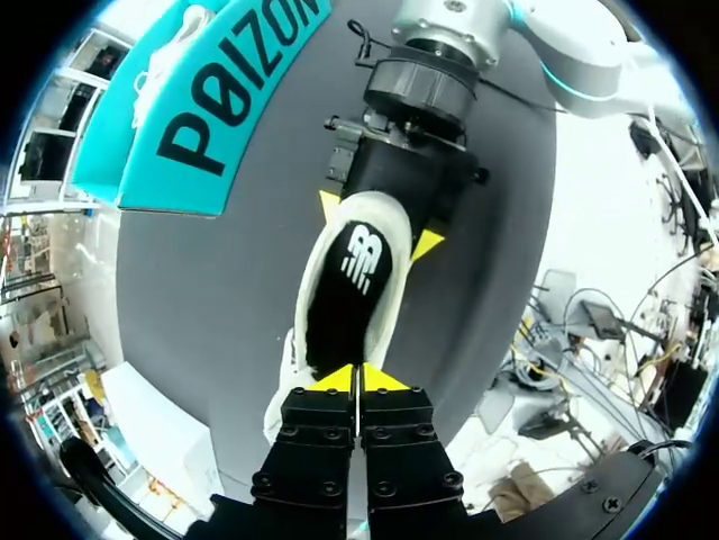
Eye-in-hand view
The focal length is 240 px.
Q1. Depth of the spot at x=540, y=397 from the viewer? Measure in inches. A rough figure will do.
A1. ~28 in

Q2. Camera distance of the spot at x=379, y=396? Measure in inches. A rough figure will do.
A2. ~3 in

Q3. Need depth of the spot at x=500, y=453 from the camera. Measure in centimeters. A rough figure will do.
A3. ~111 cm

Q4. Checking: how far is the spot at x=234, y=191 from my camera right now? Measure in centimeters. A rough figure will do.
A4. ~26 cm

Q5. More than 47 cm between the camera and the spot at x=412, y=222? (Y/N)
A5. N

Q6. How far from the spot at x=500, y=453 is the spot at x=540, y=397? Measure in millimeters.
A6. ~857 mm

